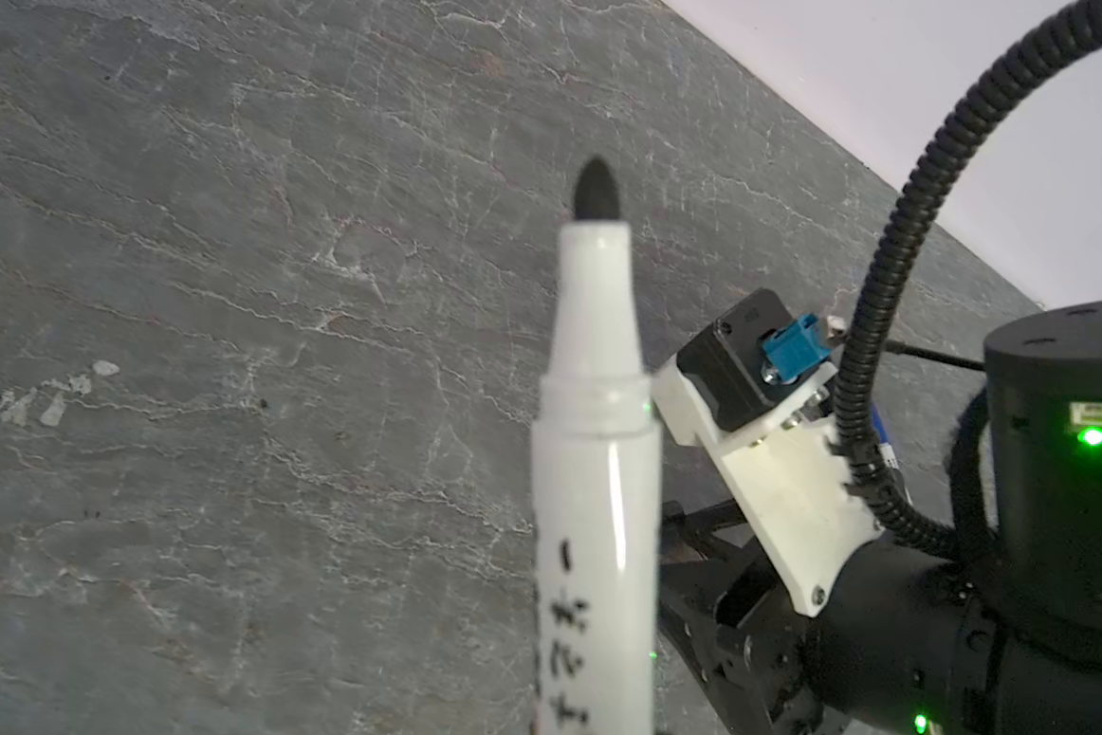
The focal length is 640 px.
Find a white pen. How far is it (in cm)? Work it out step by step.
Position in the image: (596, 438)
Edges: (537, 575), (656, 575)
Size in pixels = 656 - 537 = 119 px
Physical size ≈ 1.2 cm
Distance = focal length · physical size / size in pixels = 640 · 1.2 / 119 = 6.5 cm
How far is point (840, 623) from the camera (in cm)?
20.5
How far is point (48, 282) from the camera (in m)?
0.240
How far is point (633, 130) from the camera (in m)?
0.410
